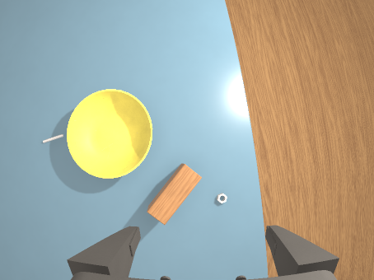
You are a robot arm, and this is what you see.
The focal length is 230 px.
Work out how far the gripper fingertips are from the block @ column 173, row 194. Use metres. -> The block @ column 173, row 194 is located 0.201 metres from the end effector's fingertips.
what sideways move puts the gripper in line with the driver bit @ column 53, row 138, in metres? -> In the left-right direction, the driver bit @ column 53, row 138 is displaced from the claw by 0.272 metres to the left.
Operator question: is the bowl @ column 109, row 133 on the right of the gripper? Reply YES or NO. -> NO
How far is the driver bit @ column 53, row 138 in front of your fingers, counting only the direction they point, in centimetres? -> Measured along the approach axis, the fingertips are short of the driver bit @ column 53, row 138 by 22.2 centimetres.
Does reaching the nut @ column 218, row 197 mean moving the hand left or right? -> For alignment with the nut @ column 218, row 197, the direction of travel is right.
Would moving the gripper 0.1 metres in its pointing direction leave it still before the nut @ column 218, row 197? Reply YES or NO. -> YES
